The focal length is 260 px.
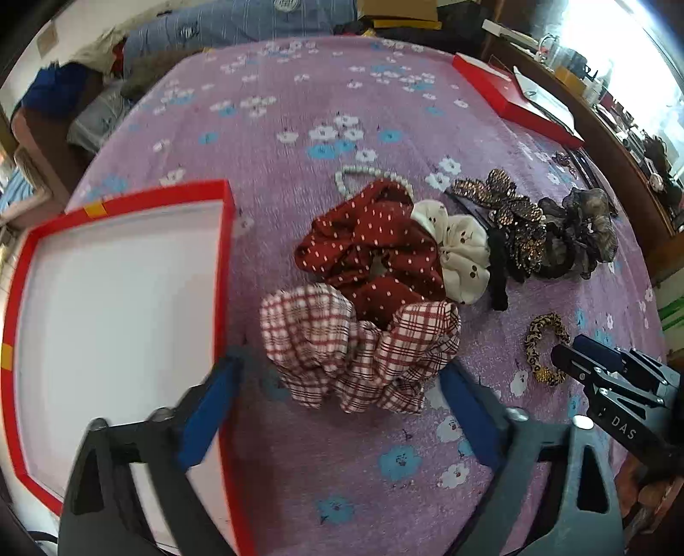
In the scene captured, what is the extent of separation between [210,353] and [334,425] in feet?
0.275

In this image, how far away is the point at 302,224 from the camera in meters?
0.184

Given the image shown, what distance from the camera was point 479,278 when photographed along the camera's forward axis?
149 millimetres

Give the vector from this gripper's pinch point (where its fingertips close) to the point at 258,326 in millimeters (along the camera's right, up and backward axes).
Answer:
(-50, 10, -24)

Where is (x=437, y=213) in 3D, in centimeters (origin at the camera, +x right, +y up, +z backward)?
(6.7, 5.0, -17.1)

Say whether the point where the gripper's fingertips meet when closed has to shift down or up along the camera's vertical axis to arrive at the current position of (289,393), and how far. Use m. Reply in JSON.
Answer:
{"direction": "down", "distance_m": 0.027}

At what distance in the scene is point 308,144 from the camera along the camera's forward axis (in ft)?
0.722

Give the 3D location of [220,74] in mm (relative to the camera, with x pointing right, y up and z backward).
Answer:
(-193, 341, -288)

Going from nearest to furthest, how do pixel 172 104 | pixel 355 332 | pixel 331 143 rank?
pixel 355 332 < pixel 331 143 < pixel 172 104

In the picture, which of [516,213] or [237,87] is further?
[237,87]

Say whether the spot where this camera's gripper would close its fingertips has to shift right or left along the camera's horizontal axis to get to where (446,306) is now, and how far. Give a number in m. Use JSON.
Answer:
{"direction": "right", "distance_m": 0.039}

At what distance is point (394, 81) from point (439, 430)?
0.428 meters

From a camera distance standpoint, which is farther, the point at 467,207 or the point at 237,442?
the point at 467,207

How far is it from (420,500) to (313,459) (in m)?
0.074

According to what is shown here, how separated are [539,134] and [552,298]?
13.73 inches

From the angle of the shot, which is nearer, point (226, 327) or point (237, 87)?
point (226, 327)

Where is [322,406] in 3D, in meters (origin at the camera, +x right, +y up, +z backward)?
(-0.011, -0.069, -0.139)

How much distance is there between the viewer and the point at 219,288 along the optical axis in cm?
13.6

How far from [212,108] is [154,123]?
8.7 centimetres

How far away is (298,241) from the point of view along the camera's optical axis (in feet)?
0.586

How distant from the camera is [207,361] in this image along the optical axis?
0.451ft

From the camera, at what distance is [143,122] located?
0.761 ft

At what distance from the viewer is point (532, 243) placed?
6.39 inches

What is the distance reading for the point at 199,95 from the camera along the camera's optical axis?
259 millimetres

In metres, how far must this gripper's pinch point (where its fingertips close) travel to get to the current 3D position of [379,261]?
0.051

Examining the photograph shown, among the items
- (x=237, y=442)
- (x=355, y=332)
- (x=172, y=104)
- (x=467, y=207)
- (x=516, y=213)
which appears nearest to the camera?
(x=355, y=332)

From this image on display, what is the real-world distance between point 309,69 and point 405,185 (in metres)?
0.282
